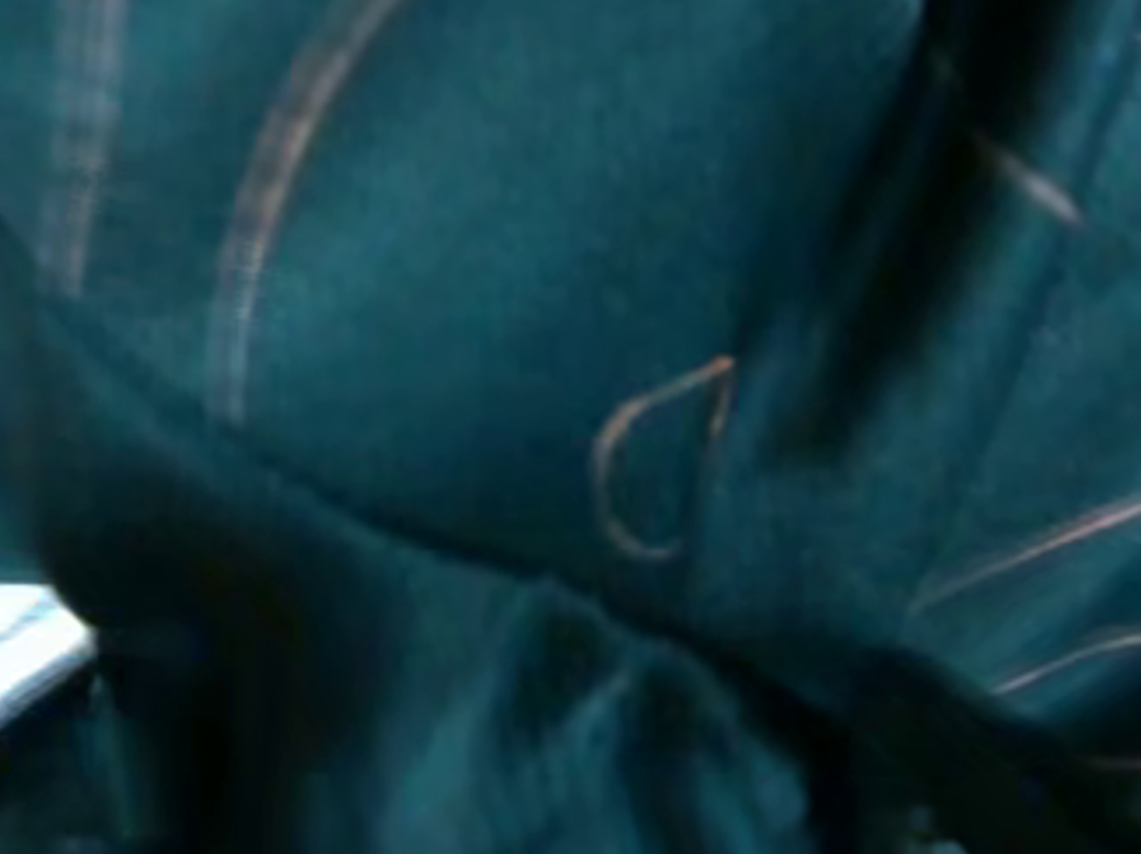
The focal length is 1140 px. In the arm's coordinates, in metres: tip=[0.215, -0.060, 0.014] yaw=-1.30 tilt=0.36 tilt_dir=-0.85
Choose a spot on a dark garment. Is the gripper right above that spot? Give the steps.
Dark garment: at (712, 176)
Spot straight below the gripper: (413, 528)
Error right in the image ≈ 0.035 m
Error up in the image ≈ 0.036 m
Image right, in the arm's axes = (cos(yaw), sin(yaw)) = (cos(-1.30), sin(-1.30)) = (0.267, -0.964)
Image up, in the arm's axes = (-sin(yaw), cos(yaw)) = (0.964, 0.267)
Move = error right · image right + error up · image up = 0.035 · (0.267, -0.964) + 0.036 · (0.964, 0.267) = (0.044, -0.024) m
Goal = tip + move = (0.215, -0.060) + (0.044, -0.024) = (0.259, -0.084) m
Length of the move = √(0.044² + (-0.024)²) = 0.050 m
Lined up (within 0.02 m)? 0.050 ≥ 0.02, so no
